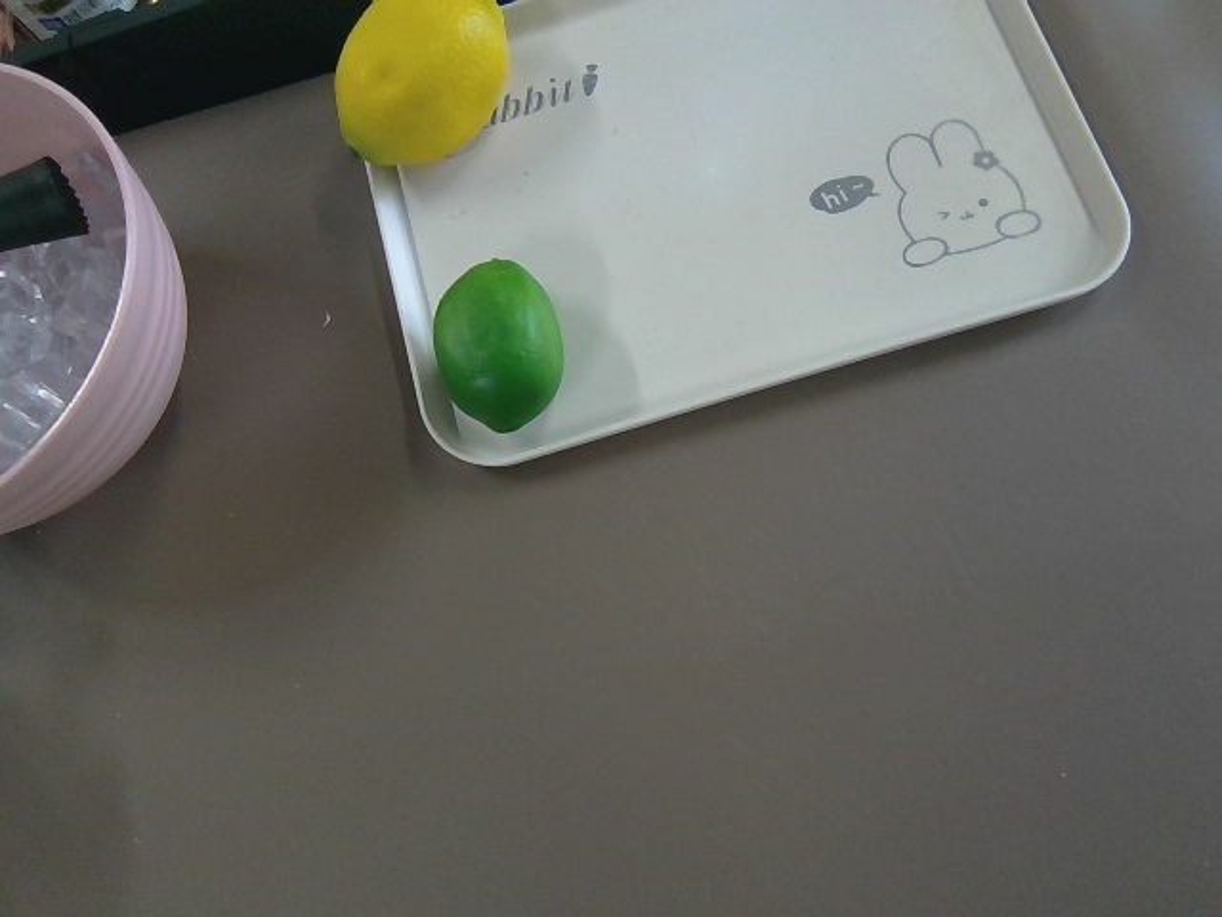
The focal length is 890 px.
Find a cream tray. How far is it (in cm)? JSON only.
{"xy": [764, 211], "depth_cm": 39.7}
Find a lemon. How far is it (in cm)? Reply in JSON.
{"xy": [422, 81], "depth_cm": 37.4}
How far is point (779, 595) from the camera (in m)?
0.357
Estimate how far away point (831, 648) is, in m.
0.349
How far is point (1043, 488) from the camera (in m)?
0.354
